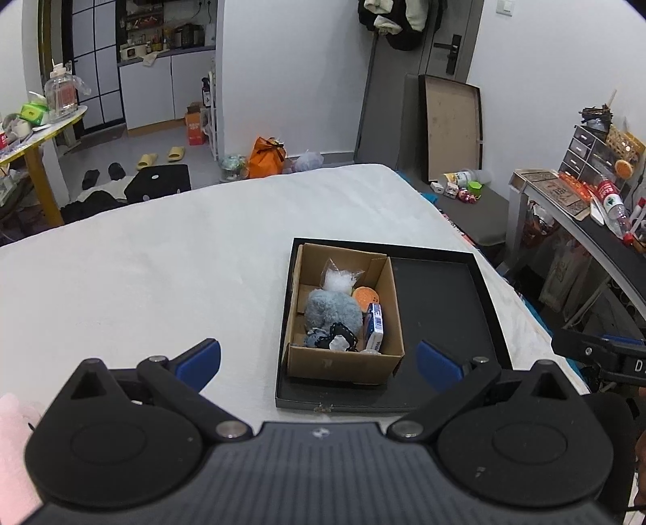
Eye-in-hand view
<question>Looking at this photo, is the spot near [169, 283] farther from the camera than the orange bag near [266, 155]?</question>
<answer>No.</answer>
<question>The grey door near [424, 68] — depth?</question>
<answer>Around 43.9 inches.</answer>
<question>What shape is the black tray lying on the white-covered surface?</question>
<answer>The black tray is rectangular.</answer>
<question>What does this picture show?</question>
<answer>A robot's view of a room, with an open box of small items on a black tray on a white-covered surface, a cluttered desk to the right and a kitchen area in the background.</answer>
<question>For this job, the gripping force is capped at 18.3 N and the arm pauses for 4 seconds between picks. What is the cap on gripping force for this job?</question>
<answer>18.3 N</answer>
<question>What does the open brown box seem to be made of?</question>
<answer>Cardboard</answer>
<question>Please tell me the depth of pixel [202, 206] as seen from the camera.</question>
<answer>Around 26.7 inches.</answer>
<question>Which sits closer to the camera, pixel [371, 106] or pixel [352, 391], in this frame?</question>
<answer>Pixel [352, 391].</answer>
